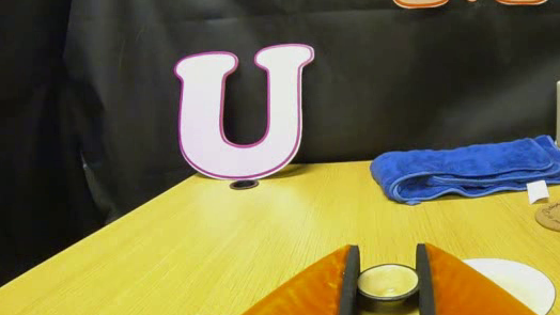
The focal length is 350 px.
camera to the worktop seen at 210,252 distance pls
about 397 millimeters

Am I right that the lid seen at 387,284 is closer to the camera than the point at 193,68, or not?
yep

Depth to the point at 504,99, please.
about 594 millimeters

Which is nearest the camera out of the point at 277,231 and the point at 363,37?
the point at 277,231

Who's farther from the camera here, the point at 281,238 or the point at 313,179?
the point at 313,179

